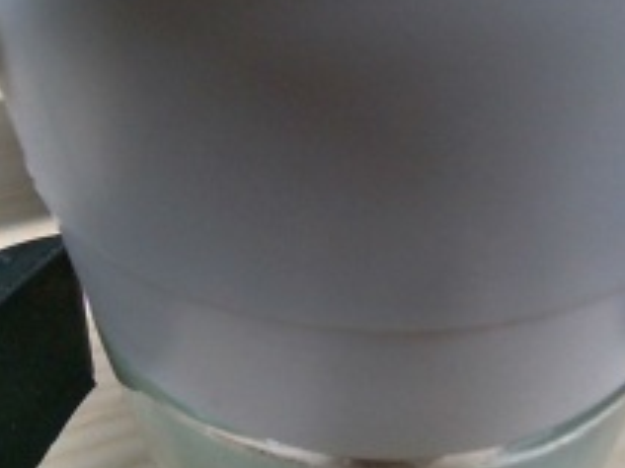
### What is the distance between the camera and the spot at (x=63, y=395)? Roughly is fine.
Around 3 in.

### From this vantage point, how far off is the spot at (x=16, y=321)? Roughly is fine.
Around 3 in.

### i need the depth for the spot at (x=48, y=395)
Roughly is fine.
Around 3 in.

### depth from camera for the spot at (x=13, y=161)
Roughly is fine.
Around 9 in.

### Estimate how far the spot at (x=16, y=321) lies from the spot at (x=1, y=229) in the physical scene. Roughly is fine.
Around 6 in.

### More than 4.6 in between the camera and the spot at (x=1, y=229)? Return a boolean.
True

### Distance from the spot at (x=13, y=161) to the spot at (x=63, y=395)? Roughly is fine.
Around 7 in.

